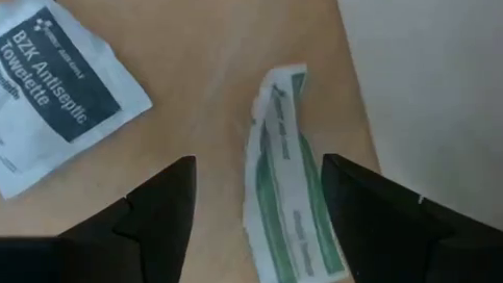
Checking alignment with the white packet located at (21, 82): does the arm go left or right?
left
What's the distance to the white packet located at (21, 82) from the camera position?
98 mm
